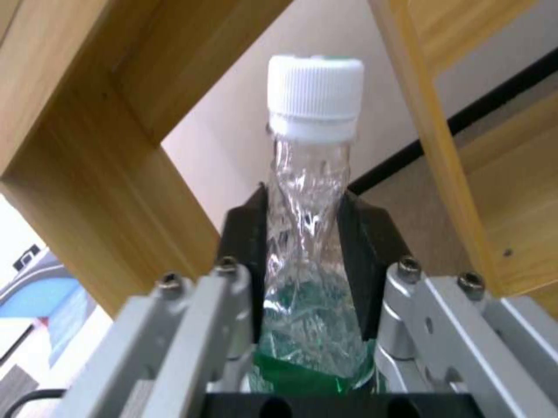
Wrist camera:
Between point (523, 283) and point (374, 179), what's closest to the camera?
point (523, 283)

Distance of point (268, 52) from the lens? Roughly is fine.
~92 cm

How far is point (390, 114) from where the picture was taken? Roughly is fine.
~96 cm

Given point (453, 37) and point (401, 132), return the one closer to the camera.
point (453, 37)

